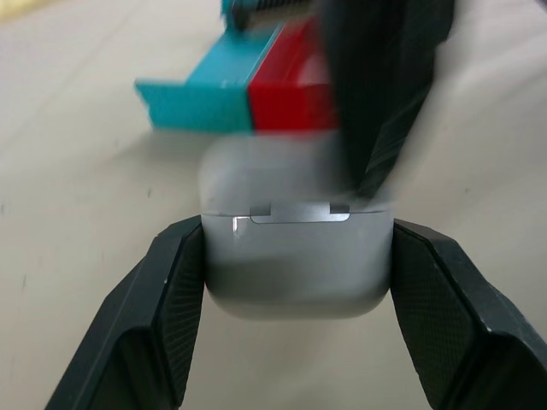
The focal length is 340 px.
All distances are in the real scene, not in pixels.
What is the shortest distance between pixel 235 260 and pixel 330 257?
2.3 centimetres

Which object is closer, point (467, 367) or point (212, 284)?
point (467, 367)

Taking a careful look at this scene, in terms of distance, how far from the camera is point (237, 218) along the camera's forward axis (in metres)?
0.08

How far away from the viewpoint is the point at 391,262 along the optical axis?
0.09 metres

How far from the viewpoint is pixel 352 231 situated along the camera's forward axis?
82 mm

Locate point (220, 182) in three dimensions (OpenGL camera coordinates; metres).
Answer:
(-0.013, 0.006, -0.081)

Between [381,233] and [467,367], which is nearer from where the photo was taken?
[467,367]

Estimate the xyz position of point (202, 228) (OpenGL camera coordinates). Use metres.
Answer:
(-0.018, -0.006, -0.089)

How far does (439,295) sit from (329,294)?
0.03 metres

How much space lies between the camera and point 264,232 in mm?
82

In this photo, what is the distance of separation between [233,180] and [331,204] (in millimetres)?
24

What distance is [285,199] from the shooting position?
81 millimetres

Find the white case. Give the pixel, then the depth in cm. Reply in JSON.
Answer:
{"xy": [297, 265], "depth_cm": 8.3}

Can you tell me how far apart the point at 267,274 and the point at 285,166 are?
2.7cm

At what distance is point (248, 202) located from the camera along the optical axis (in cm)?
8.2

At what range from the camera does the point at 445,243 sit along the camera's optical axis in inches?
2.87

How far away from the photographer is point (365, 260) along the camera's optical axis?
0.08 m
